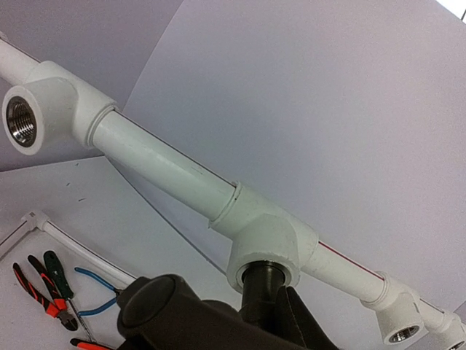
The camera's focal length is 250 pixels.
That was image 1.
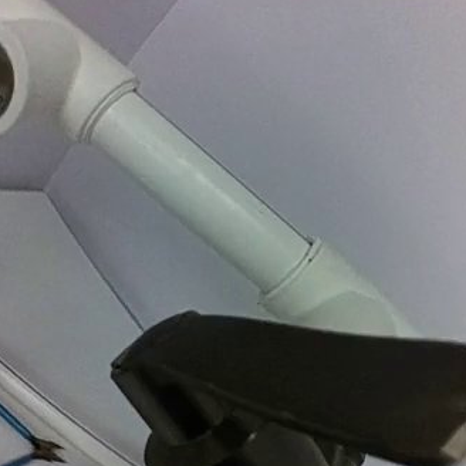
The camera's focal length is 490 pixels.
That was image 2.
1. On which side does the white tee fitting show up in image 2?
left
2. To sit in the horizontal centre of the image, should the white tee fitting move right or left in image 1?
left
